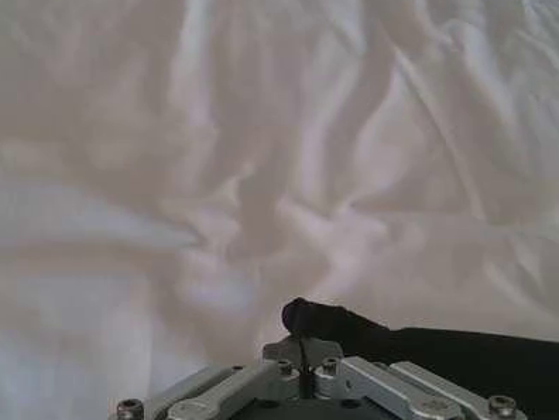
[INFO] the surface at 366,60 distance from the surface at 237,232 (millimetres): 288
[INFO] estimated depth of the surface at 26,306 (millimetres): 227
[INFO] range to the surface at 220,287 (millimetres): 276
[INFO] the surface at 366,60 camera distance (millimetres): 533
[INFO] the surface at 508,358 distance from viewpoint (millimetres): 253
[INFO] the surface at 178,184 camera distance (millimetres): 339
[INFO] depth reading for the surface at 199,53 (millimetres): 465
